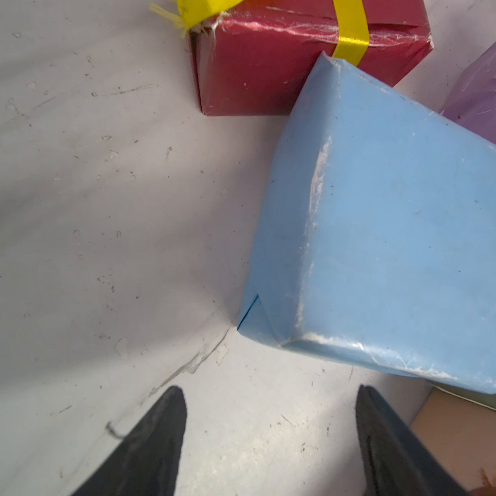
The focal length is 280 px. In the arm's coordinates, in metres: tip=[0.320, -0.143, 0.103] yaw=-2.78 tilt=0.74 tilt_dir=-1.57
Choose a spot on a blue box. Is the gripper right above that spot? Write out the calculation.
Blue box: pixel (379, 236)
Spot straight below the gripper: (233, 359)
Offset right in the picture ≈ 0.051 m
Offset up in the picture ≈ 0.060 m
Picture right, in the arm's axes = (cos(yaw), sin(yaw)) = (cos(-2.78), sin(-2.78)) = (-0.935, -0.354)
Picture up, in the arm's axes = (-sin(yaw), cos(yaw)) = (0.354, -0.935)
Move = offset right × picture right + offset up × picture up = 0.051 × (-0.935, -0.354) + 0.060 × (0.354, -0.935) = (-0.026, -0.074) m
Goal = tip + move = (0.320, -0.143) + (-0.026, -0.074) = (0.294, -0.217) m
Length of the move = √((-0.026)² + (-0.074)²) = 0.078 m
Lined up (within 0.02 m)? 0.078 ≥ 0.02, so no
